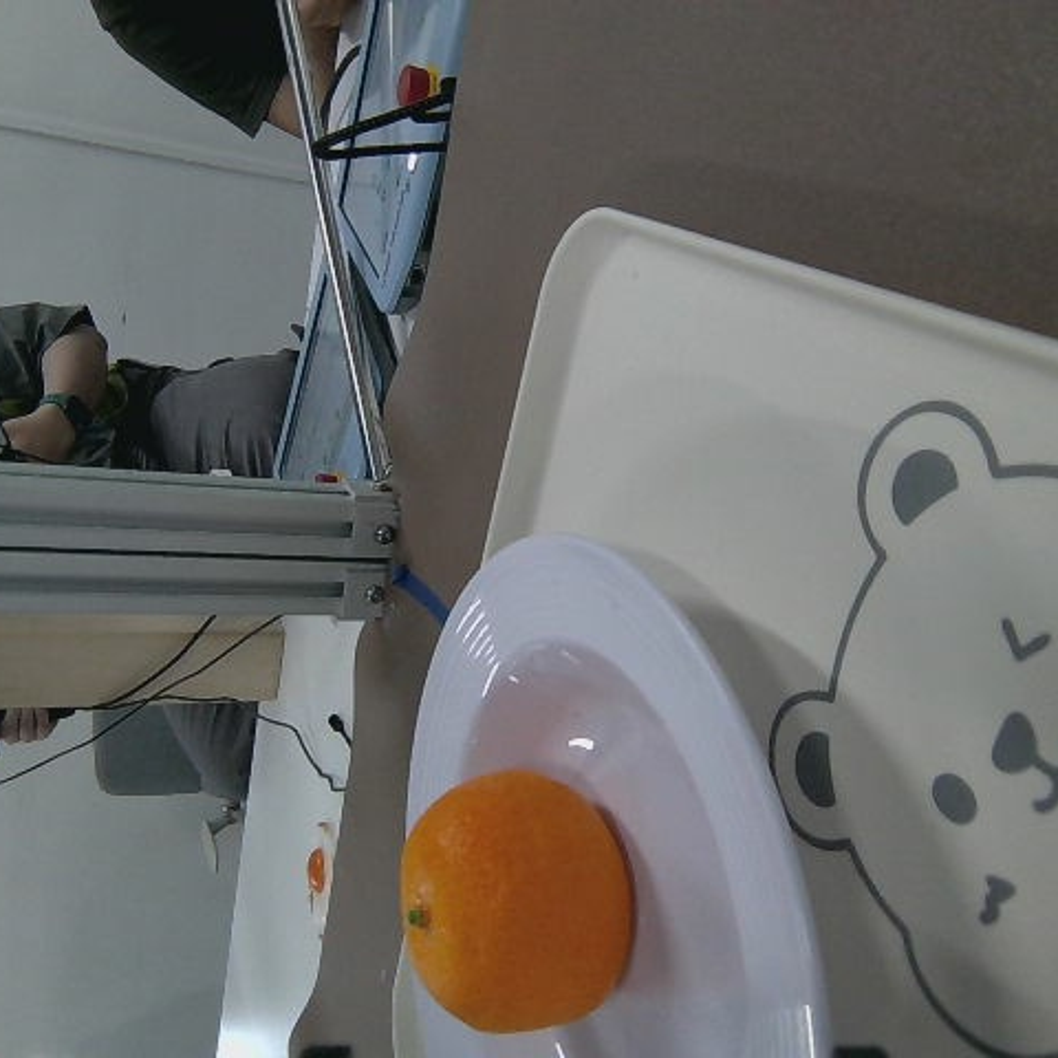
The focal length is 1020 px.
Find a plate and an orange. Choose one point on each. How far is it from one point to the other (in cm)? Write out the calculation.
Plate: at (569, 673), depth ≈ 30.9 cm
Orange: at (514, 876), depth ≈ 27.9 cm
Gap across the image ≈ 5.4 cm
Depth gap = 30.9 - 27.9 = 3.0 cm
Straight-line distance = √(gap across the image² + depth gap²) = √(5.4² + 3.0²) = 6.2 cm
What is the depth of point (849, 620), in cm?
22.5
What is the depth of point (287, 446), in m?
1.074
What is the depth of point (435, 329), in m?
0.476
